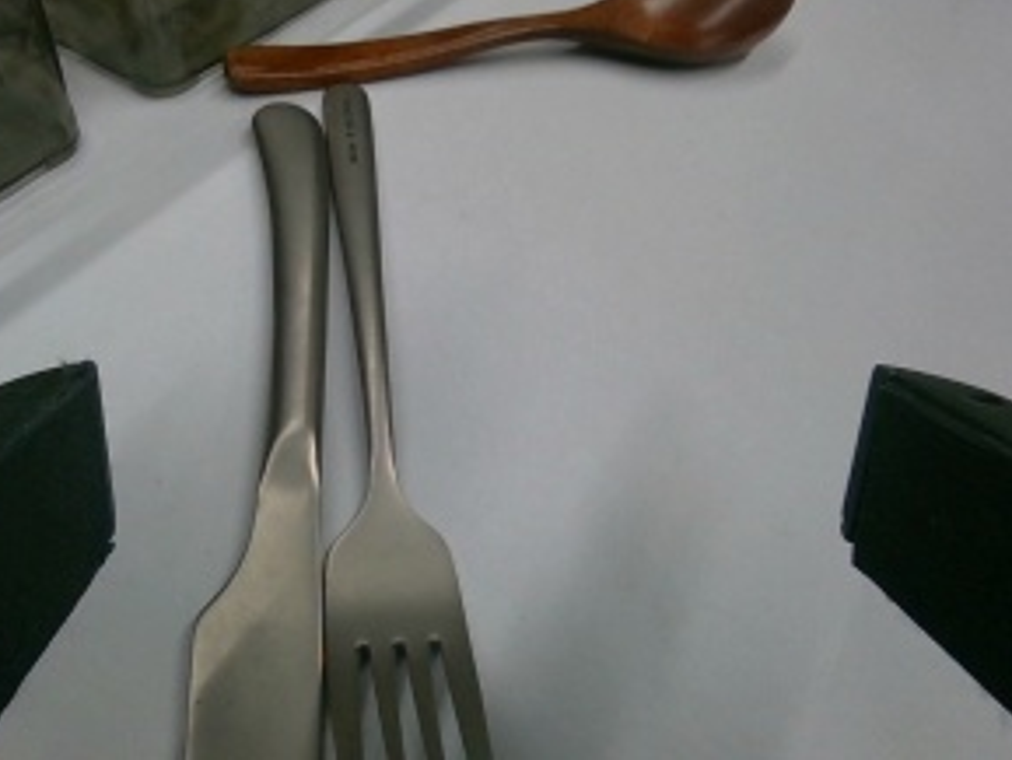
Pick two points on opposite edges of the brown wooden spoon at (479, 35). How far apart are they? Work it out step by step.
Real size ~ 17.4 cm
Edge pixels: (228, 54), (783, 14)
Size in the image = sqrt((783 - 228)**2 + (54 - 14)**2) = 556 px
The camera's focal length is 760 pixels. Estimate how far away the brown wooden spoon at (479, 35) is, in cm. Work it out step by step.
Distance from the camera = focal length * real size / size in the image = 760 * 17.4 / 556 = 23.8 cm
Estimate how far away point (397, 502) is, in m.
0.143
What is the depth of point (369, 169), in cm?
19.8
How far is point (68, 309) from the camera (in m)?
0.166
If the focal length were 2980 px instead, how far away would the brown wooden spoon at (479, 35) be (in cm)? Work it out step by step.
Distance from the camera = focal length * real size / size in the image = 2980 * 17.4 / 556 = 93.3 cm
